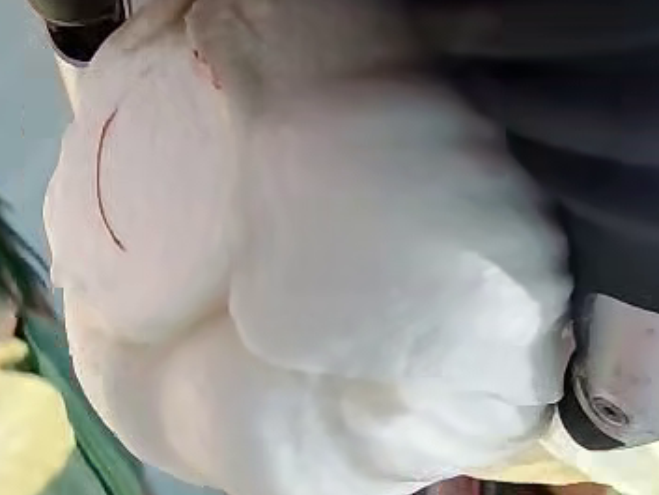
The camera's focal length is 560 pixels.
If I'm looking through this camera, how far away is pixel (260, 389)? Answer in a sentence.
Pixel (260, 389) sits about 82 mm away.

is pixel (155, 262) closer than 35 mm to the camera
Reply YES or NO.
NO

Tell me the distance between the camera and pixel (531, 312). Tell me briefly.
Estimated at 77 mm.

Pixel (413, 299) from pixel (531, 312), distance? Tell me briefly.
Roughly 16 mm.

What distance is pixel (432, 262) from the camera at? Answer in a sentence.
It's roughly 71 mm from the lens.

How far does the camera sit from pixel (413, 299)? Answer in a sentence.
It's roughly 73 mm from the lens.

